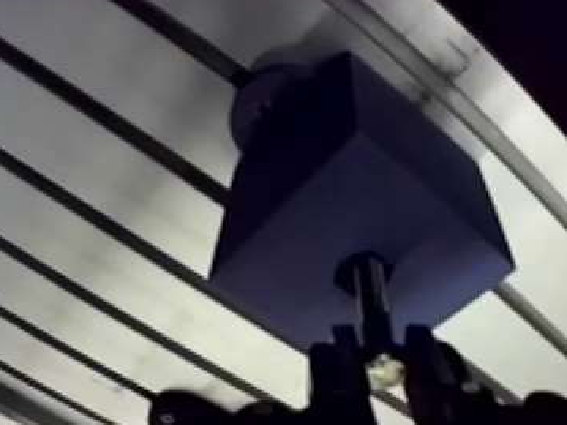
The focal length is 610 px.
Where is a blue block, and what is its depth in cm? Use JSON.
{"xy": [356, 182], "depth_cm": 17.5}
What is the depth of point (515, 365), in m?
0.325
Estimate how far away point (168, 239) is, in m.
0.284
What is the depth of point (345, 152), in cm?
16.9
